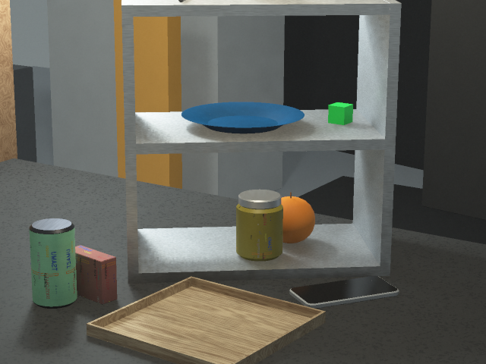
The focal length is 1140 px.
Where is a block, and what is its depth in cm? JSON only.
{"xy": [340, 113], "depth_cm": 185.9}
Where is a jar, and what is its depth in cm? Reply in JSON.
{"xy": [259, 225], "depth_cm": 182.0}
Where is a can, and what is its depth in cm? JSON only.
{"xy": [53, 263], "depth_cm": 166.3}
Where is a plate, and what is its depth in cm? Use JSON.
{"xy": [242, 116], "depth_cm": 190.4}
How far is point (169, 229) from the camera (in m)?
2.003
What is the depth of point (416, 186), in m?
4.982
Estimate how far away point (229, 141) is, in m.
1.747
